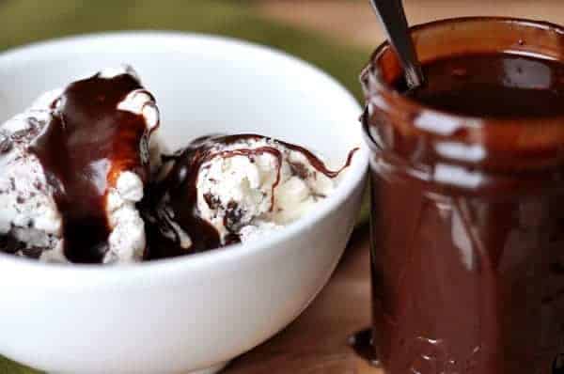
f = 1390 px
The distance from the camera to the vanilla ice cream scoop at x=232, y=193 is fifteen inches.
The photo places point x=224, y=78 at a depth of eighteen inches.
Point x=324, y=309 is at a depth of seventeen inches.
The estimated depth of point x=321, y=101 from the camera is seventeen inches.
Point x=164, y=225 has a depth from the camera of sixteen inches.
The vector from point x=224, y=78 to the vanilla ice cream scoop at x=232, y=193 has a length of three inches.
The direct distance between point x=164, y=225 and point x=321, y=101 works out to three inches.
